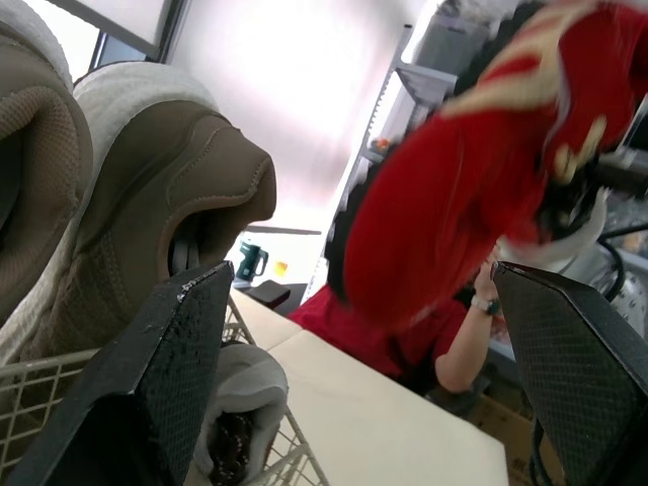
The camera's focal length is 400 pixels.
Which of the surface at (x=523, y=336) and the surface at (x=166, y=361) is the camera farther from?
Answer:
surface at (x=523, y=336)
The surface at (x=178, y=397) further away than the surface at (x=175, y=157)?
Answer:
No
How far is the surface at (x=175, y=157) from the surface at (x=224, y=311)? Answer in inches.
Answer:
3.4
